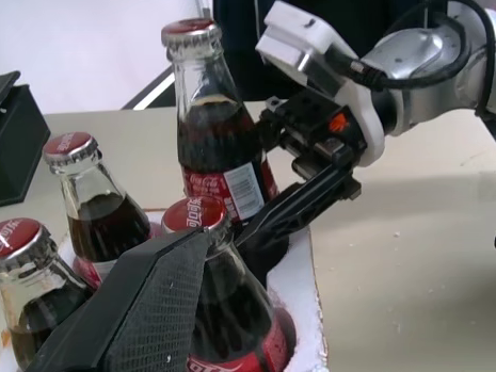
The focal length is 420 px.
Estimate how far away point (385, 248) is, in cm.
40.5
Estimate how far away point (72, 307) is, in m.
0.190
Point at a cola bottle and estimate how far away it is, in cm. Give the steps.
Position in the image: (221, 154)
Edge pixels: (172, 23), (243, 226)
Size in pixels = sqrt((243 - 172)**2 + (226 - 23)**2) = 215 px
Actual size ~ 11.6 cm
Distance from the camera = focal length * actual size / size in pixels = 420 * 11.6 / 215 = 22.7 cm
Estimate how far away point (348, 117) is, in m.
0.277
